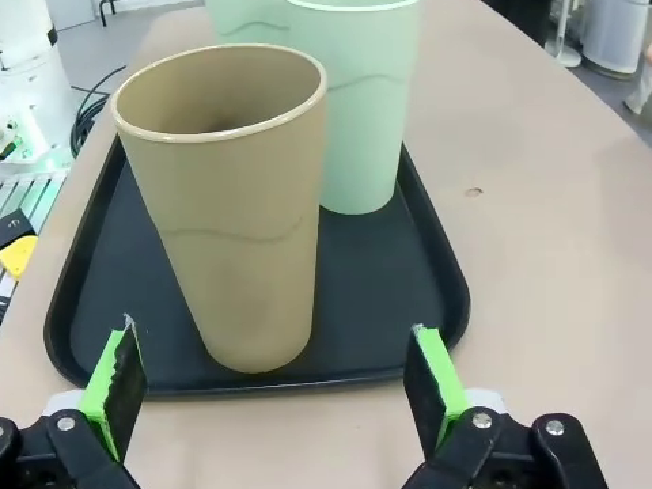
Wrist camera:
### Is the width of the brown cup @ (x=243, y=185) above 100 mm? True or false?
False.

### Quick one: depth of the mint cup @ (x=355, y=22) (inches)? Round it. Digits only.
10

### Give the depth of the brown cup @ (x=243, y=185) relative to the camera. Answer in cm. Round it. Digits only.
17

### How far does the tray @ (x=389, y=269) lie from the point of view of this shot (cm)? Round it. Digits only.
31

